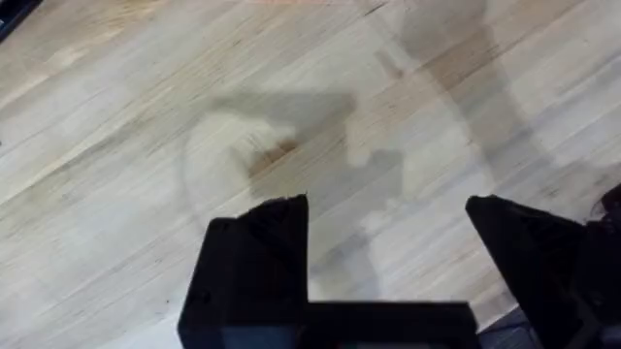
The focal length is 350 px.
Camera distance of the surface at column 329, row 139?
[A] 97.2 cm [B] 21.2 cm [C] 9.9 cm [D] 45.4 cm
[D]
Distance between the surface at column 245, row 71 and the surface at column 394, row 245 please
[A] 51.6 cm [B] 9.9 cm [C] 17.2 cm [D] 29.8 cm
[D]
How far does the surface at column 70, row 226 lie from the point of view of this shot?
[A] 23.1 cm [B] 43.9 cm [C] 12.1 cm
[B]
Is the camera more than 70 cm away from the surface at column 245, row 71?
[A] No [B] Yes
[A]
